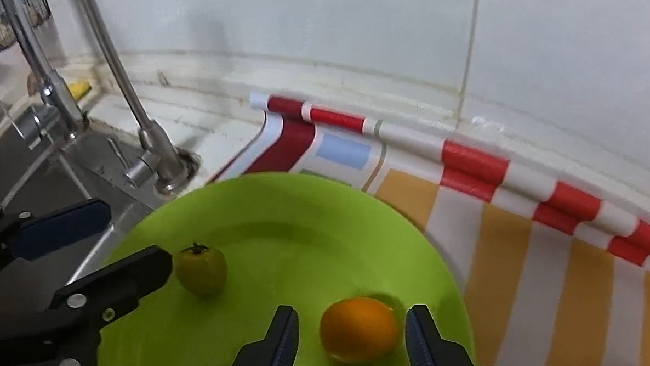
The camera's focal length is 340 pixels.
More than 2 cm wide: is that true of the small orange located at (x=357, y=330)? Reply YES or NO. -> YES.
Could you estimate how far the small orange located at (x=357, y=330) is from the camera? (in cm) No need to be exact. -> Somewhere near 14 cm.
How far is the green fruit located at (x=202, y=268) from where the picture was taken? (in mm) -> Somewhere near 164 mm.
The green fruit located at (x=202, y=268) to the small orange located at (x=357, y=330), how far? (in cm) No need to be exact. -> About 9 cm apart.
